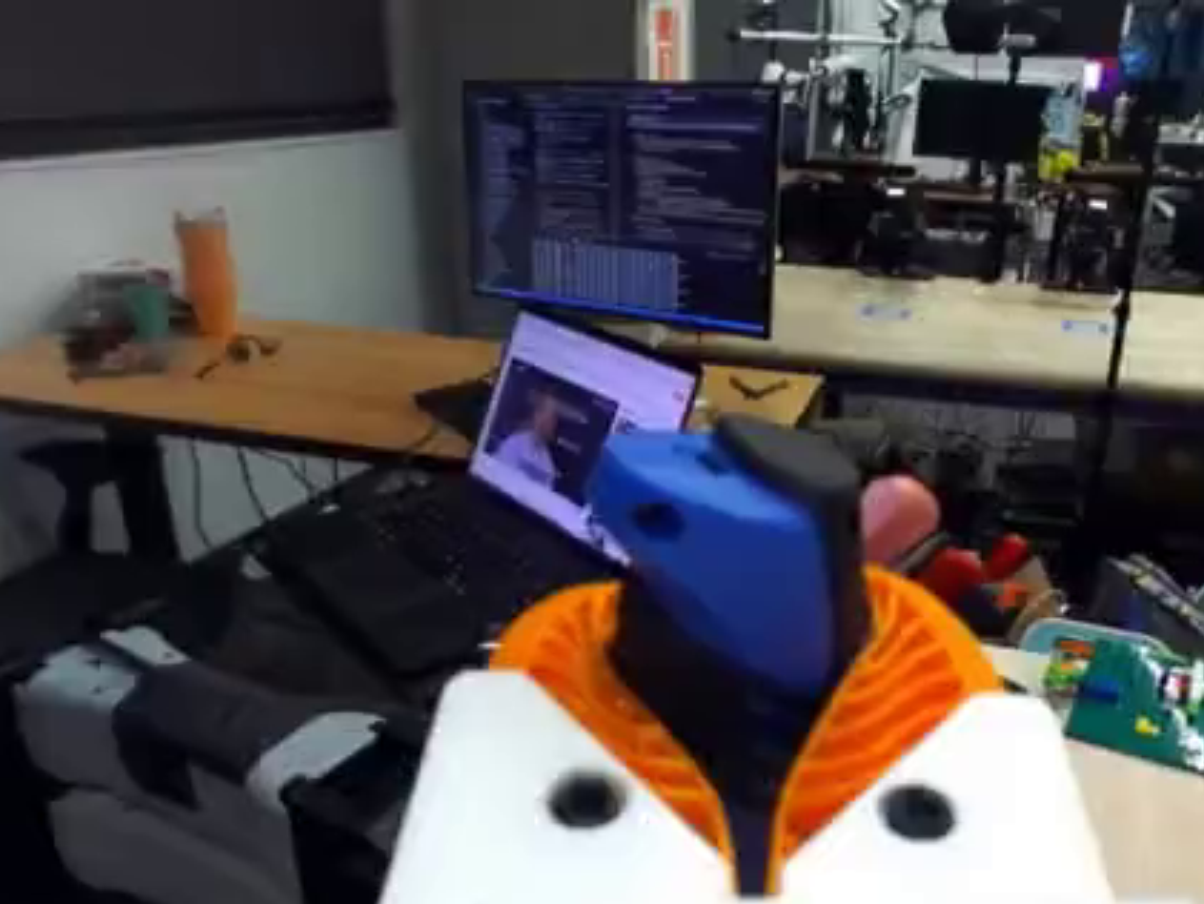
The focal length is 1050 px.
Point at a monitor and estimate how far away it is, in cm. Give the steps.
Pixel: (619, 167)
Endpoints: (622, 84), (622, 316)
Span in pixels = 316 - 84 = 232 px
True span: about 34.5 cm
Distance from the camera = focal length * true span / span in pixels = 1050 * 34.5 / 232 = 156.1 cm
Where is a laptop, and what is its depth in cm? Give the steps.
Pixel: (421, 559)
Endpoints: (342, 637), (668, 358)
Span in pixels = sqrt((668 - 342)^2 + (637 - 358)^2) = 429 px
True span: about 39.2 cm
Distance from the camera = focal length * true span / span in pixels = 1050 * 39.2 / 429 = 95.9 cm
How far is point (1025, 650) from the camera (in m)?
0.927
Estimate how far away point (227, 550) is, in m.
2.756
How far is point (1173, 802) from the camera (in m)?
0.714
